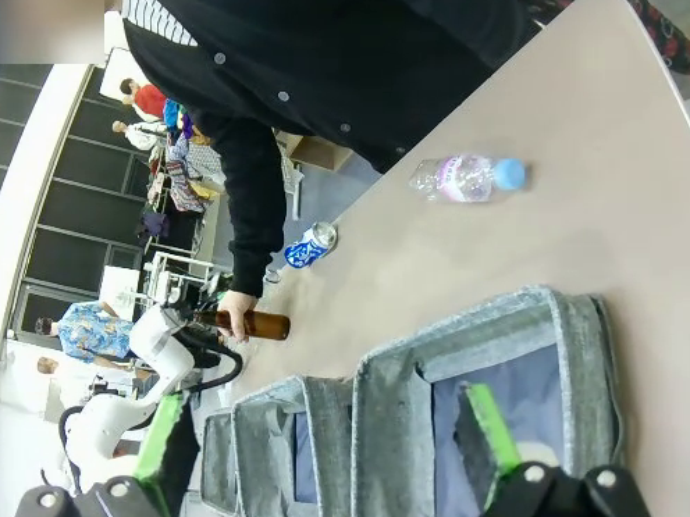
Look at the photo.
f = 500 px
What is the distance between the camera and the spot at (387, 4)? 55.1 cm
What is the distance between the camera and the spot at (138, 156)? 606.6 cm
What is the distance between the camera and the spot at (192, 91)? 72.0 cm
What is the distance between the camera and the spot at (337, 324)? 81.8 cm
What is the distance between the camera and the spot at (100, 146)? 582.6 cm
